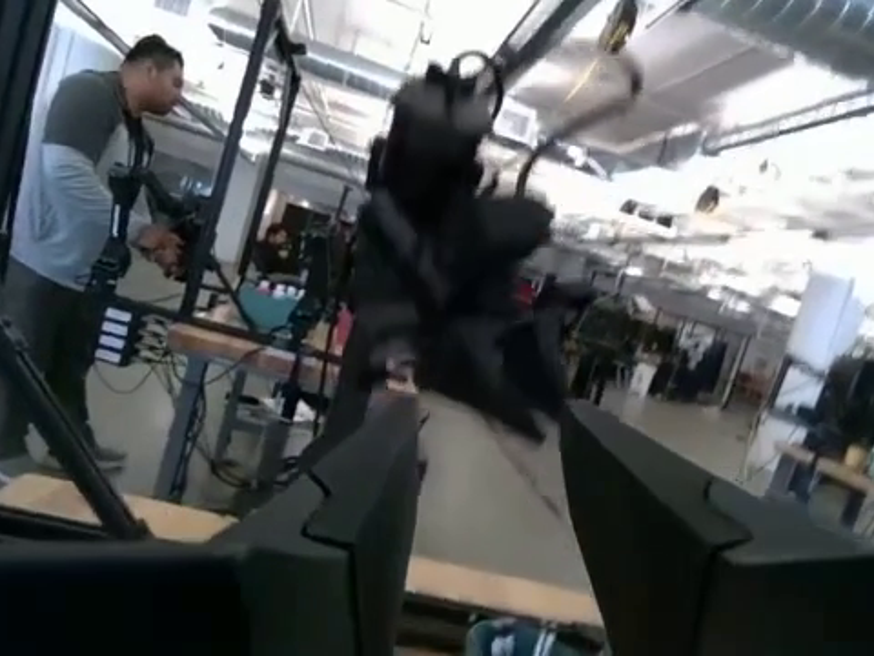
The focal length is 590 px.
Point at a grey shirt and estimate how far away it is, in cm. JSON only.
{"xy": [77, 139], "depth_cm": 193.4}
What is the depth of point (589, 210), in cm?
535.1
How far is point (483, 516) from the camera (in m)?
3.25
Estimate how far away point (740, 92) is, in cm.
394.6
